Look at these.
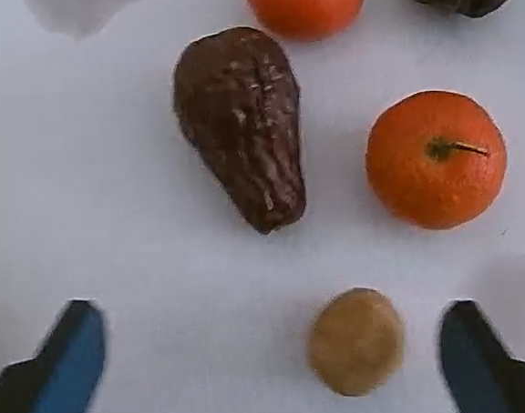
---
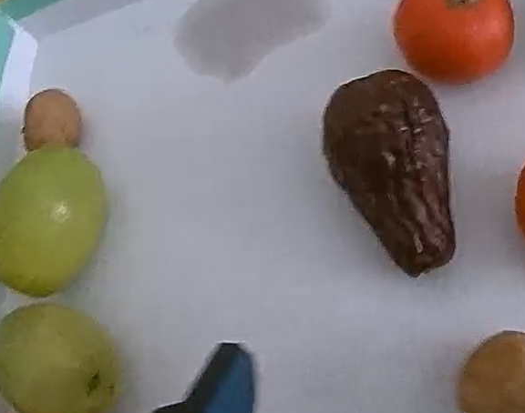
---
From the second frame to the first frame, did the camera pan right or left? right
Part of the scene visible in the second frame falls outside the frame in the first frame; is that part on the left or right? left
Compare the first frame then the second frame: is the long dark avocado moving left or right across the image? right
